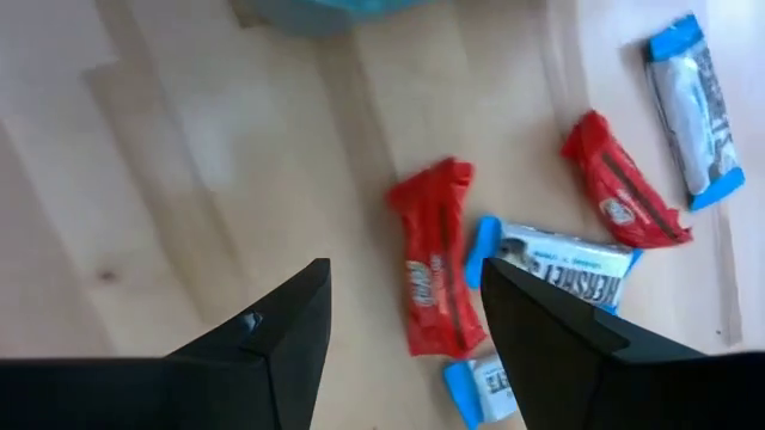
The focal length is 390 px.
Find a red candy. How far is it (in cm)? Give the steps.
Pixel: (445, 330)
Opposite edges: (428, 169), (443, 354)
Size in pixels = √((443 - 428)² + (354 - 169)²) = 186 px
Real size ≈ 8.0 cm
Depth = focal length × real size / size in pixels = 390 × 8.0 / 186 = 16.8 cm
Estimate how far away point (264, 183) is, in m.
0.156
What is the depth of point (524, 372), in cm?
8.3
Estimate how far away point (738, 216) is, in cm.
21.1
